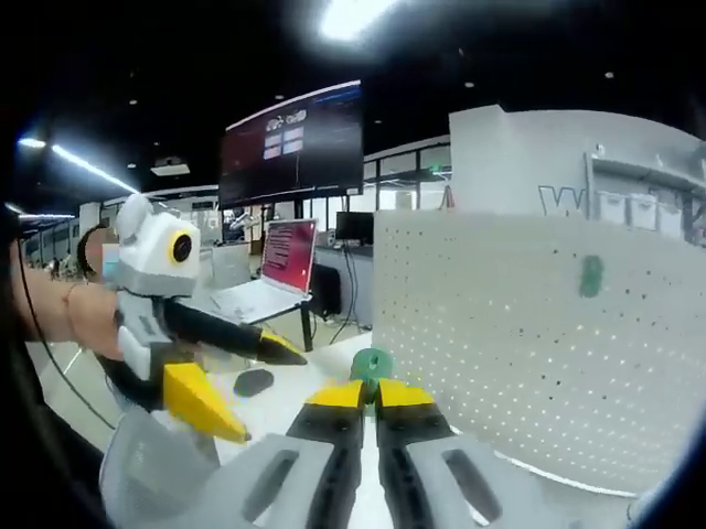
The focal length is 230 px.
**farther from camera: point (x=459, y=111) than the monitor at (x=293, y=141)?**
yep

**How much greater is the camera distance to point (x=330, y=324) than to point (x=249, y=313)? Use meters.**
1.988m

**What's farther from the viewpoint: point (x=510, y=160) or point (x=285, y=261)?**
point (x=510, y=160)

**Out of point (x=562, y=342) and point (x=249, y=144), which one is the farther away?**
point (x=249, y=144)

